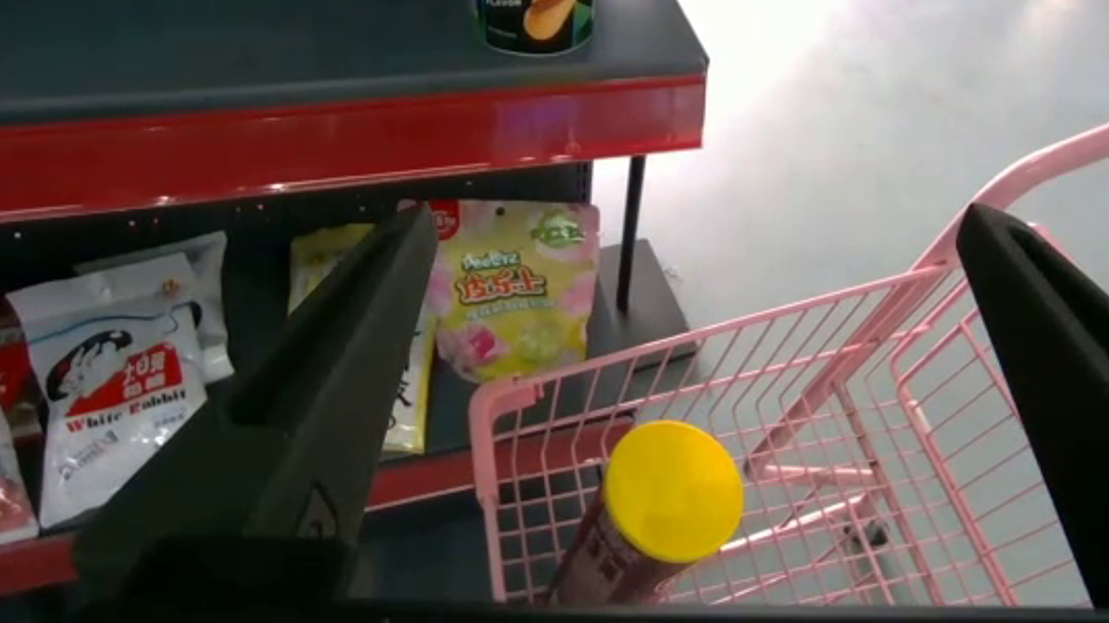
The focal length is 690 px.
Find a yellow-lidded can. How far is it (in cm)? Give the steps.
Pixel: (658, 520)
Opposite edges: (596, 501), (711, 553)
Size in the image = √((711 - 596)² + (553 - 501)²) = 126 px
Actual size ≈ 5.8 cm
Depth = focal length × actual size / size in the image = 690 × 5.8 / 126 = 31.8 cm
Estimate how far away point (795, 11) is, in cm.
214.9
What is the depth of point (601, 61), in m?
0.330
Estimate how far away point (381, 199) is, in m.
0.755
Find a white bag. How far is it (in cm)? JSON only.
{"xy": [108, 319], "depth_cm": 62.8}
